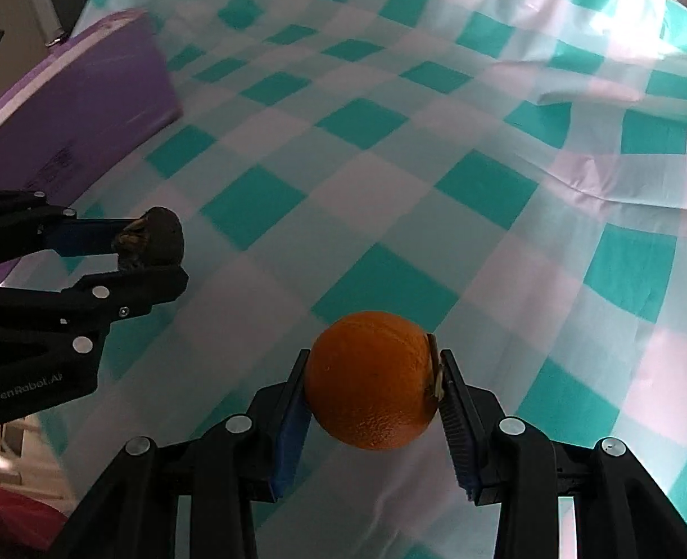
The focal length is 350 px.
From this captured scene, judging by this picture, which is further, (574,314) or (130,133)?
(130,133)

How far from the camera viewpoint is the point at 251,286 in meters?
0.186

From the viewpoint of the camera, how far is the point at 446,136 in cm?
23.7

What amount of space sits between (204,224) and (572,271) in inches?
9.10

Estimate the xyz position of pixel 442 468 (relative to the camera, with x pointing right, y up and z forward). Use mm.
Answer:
(41, -83, 131)

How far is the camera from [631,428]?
12.1 centimetres

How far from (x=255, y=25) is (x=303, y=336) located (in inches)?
18.39

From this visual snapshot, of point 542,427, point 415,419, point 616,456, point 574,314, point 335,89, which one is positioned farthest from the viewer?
point 335,89

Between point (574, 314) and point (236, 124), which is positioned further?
point (236, 124)

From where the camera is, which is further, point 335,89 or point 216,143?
point 335,89

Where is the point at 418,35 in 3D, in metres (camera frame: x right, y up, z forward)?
(0.083, 0.291, 0.331)

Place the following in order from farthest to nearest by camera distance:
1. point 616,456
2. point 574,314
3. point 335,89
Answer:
point 335,89, point 574,314, point 616,456

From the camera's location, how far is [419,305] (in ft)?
0.563

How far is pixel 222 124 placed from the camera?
0.271 m

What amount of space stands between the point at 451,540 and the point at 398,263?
143 mm

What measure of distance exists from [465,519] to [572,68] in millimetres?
384

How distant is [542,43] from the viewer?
0.265m

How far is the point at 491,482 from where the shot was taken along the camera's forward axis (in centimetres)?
6.1

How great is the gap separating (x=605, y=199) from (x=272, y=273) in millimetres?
228

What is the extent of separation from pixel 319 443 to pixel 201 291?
0.106 metres

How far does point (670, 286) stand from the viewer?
0.133 metres

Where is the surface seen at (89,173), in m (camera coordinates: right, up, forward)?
(-0.241, 0.096, 0.248)

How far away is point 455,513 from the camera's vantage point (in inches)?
4.73
